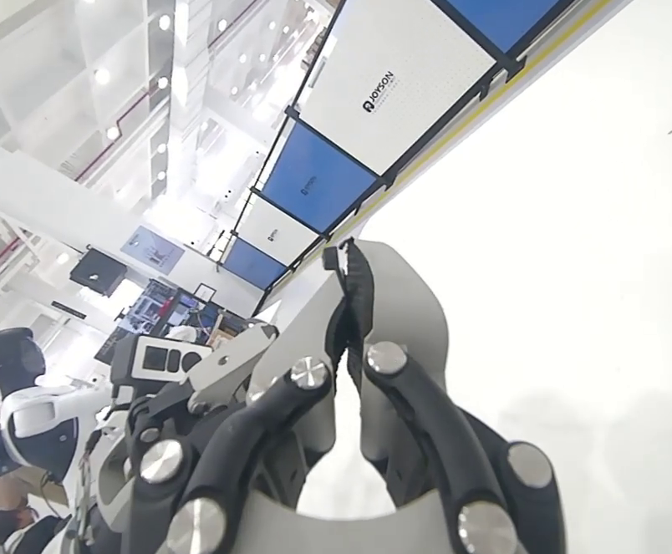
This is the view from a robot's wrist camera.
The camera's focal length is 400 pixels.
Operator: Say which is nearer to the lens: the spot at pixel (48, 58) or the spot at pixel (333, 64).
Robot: The spot at pixel (333, 64).
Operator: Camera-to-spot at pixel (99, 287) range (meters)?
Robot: 5.38 meters.
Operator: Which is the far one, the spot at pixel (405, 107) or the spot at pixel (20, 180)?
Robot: The spot at pixel (20, 180).
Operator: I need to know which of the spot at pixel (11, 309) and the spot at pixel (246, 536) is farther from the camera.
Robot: The spot at pixel (11, 309).
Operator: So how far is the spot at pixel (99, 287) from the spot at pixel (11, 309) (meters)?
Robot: 1.81 meters.
